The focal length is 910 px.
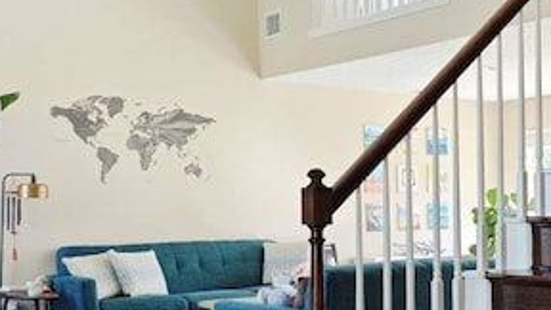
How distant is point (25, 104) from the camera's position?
7.67 metres

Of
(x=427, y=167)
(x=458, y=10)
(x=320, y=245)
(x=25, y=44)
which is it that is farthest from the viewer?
(x=427, y=167)

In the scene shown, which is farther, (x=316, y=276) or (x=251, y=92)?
(x=251, y=92)

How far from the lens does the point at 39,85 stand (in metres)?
7.75

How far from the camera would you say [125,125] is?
8118 mm

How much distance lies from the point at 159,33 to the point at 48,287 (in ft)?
8.34

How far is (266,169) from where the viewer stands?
8.92 m

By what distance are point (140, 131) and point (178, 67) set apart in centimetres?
71

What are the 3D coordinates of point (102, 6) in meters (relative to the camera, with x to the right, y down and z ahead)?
(-1.45, -1.25, 8.14)

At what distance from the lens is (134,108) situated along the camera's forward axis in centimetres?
817

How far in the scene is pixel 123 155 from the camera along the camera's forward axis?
8.10 metres

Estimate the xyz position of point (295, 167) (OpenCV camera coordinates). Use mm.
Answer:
(206, 126, 9122)

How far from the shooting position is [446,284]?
440cm

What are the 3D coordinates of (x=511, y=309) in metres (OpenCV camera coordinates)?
(0.83, 0.54, 3.11)

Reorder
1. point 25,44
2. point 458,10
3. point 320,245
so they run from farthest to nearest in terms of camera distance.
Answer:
point 25,44 > point 458,10 > point 320,245

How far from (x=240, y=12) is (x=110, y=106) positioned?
164 cm

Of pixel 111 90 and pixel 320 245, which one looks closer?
pixel 320 245

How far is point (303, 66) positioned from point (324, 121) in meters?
1.11

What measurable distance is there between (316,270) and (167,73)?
219 inches

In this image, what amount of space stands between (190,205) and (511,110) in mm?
3747

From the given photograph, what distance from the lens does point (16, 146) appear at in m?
7.62

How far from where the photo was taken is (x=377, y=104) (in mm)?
9653
